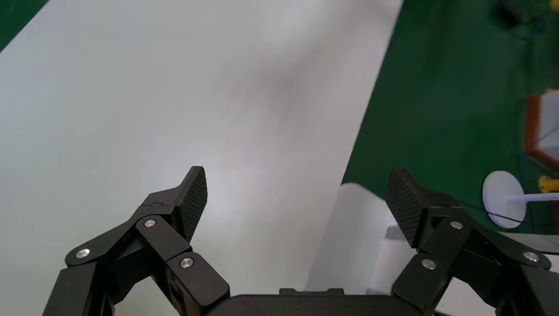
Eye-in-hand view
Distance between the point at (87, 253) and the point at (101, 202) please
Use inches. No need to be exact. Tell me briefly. distance from the point at (87, 253) to the point at (101, 202) is roughly 13 inches
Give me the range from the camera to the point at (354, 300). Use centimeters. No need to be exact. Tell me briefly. The point at (354, 300) has a depth from the camera of 7 centimeters.
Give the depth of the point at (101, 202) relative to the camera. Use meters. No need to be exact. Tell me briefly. The camera is separated from the point at (101, 202) by 0.37 meters.
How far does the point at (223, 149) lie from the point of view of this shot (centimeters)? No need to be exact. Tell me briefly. The distance between the lens and the point at (223, 149) is 45 centimeters.
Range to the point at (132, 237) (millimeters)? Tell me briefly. The distance from the camera to the point at (132, 237) is 106 millimeters.
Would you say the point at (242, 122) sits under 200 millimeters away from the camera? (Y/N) N
